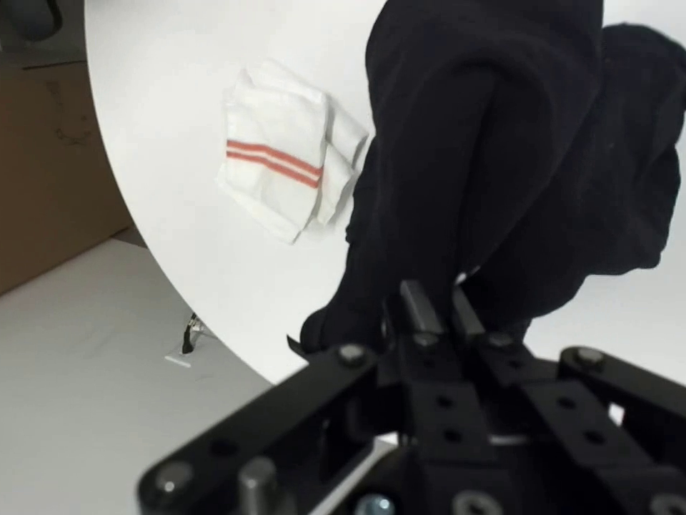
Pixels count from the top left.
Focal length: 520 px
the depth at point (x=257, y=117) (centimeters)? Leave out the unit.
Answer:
61.4
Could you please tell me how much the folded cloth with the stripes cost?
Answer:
I'm sorry, but the photo doesn't show what the cloth cost.
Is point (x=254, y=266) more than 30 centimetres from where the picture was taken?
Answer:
yes
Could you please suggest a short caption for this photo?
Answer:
Gripper reaching dark fabric on white table
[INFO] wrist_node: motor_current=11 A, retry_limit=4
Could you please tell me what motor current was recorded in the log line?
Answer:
The recorded motor current was 11 A.
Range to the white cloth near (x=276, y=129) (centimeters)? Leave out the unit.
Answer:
60.8
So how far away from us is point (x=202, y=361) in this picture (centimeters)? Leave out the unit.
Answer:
122.8
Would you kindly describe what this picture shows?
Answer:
A black gripper is at a piece of dark fabric on a round-edged white surface, with a folded white cloth with red stripes lying nearby and a brown box-like object off to the side.
